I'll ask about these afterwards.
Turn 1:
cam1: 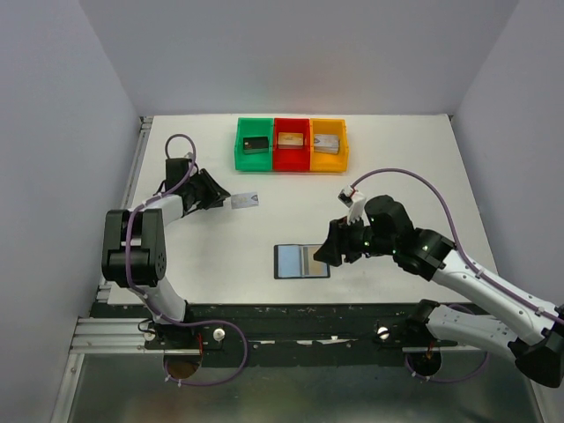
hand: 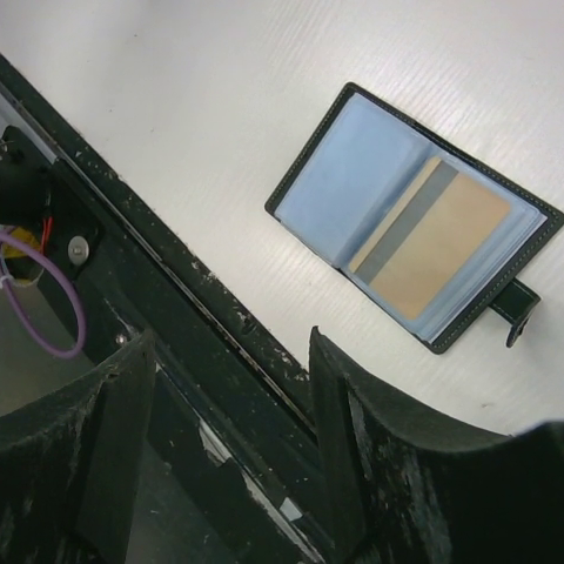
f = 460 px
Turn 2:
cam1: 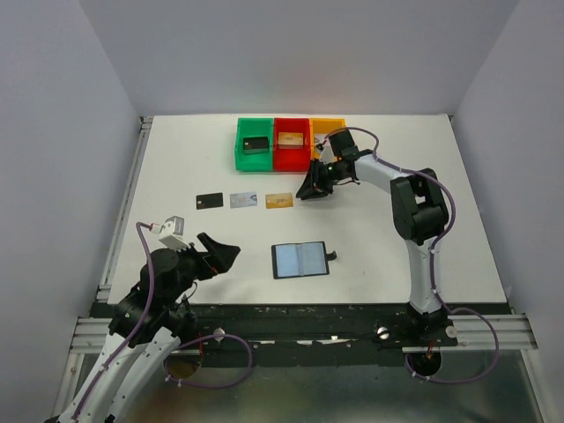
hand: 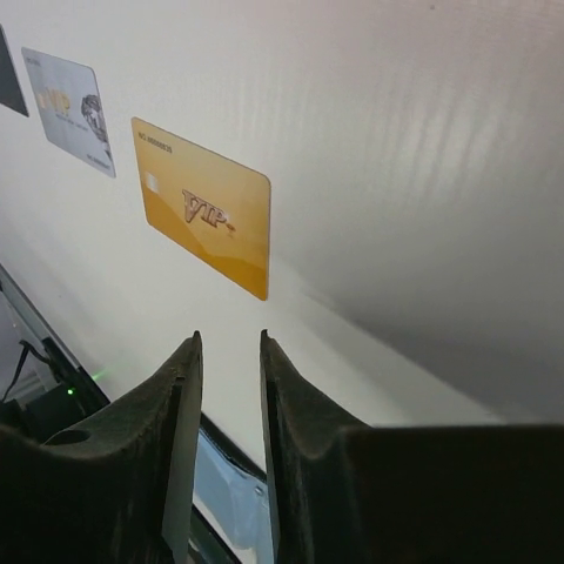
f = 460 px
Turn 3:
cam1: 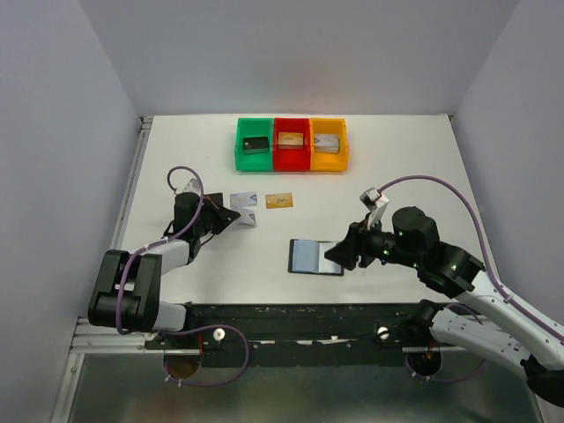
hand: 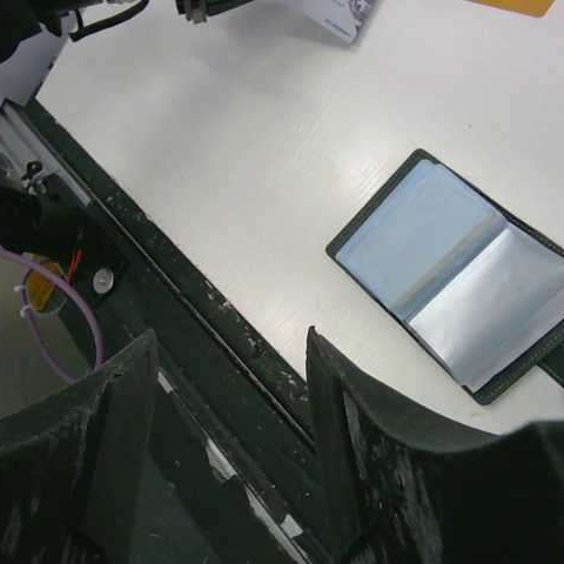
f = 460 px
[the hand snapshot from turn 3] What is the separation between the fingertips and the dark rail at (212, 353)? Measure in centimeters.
27.0 cm
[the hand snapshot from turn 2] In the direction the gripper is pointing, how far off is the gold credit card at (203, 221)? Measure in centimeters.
6.4 cm
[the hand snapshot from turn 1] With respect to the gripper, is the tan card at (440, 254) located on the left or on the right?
right
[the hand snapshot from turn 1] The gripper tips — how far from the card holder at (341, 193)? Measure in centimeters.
18.6 cm
